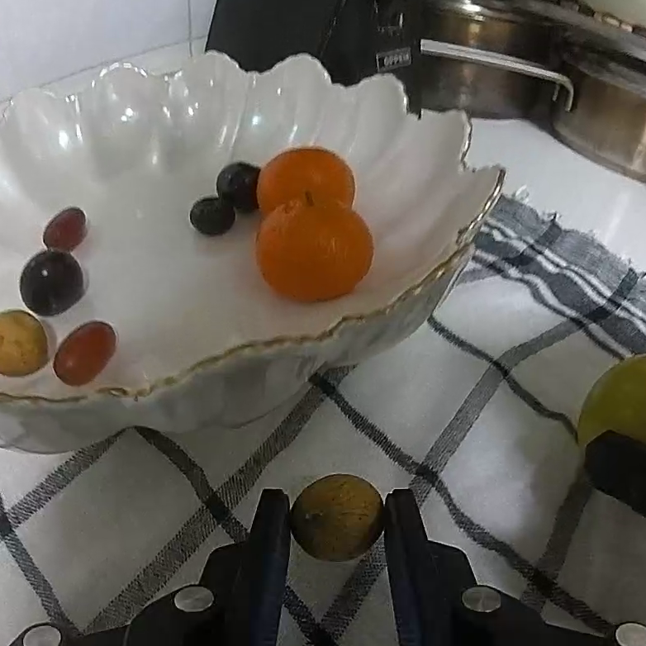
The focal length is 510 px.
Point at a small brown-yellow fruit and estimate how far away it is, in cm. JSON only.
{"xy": [339, 518], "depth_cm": 11.6}
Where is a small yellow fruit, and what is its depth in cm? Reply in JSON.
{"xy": [14, 343], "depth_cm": 15.7}
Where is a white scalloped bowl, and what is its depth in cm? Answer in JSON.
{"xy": [144, 111], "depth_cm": 26.9}
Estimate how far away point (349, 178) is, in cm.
22.3
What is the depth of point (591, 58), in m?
0.317
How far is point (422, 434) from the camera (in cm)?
17.4
